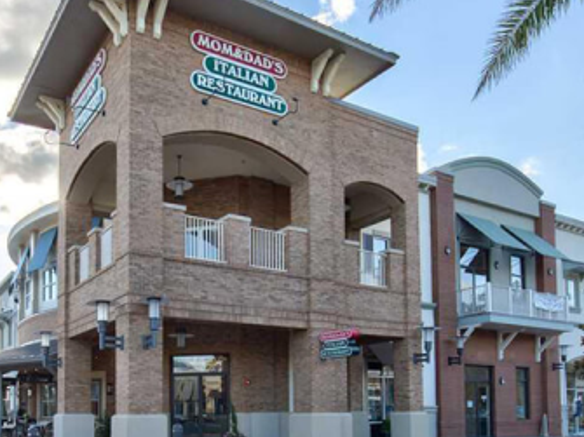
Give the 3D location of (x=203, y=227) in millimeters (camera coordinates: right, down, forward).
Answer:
(-1935, 188, 18243)

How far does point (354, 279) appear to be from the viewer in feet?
68.4

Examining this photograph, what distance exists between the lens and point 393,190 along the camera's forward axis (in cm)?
2215

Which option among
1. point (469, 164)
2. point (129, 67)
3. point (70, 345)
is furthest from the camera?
point (469, 164)

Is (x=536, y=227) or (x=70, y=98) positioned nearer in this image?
(x=70, y=98)

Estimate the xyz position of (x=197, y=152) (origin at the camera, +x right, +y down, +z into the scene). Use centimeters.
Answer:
(-232, -163, 2063)

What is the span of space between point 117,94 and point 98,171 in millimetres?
3329

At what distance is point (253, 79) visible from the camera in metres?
19.2

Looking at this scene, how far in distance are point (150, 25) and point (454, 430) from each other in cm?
1498

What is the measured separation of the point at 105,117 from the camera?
1846cm

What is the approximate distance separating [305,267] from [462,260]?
32.4 feet

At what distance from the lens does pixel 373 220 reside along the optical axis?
2470 centimetres

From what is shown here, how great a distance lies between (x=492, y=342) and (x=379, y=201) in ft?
23.0

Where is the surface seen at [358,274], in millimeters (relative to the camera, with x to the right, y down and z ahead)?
(1615, 1376, 21044)

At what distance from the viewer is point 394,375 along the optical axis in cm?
2207

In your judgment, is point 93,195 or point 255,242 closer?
point 255,242

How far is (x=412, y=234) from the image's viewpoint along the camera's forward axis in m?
22.7

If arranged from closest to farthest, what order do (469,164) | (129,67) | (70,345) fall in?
(129,67)
(70,345)
(469,164)

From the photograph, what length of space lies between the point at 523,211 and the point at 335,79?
35.6 feet

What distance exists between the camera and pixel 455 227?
2709 cm

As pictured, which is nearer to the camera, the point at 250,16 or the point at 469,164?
the point at 250,16

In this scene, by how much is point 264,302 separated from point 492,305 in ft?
35.1

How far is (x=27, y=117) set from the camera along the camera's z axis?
23024 millimetres
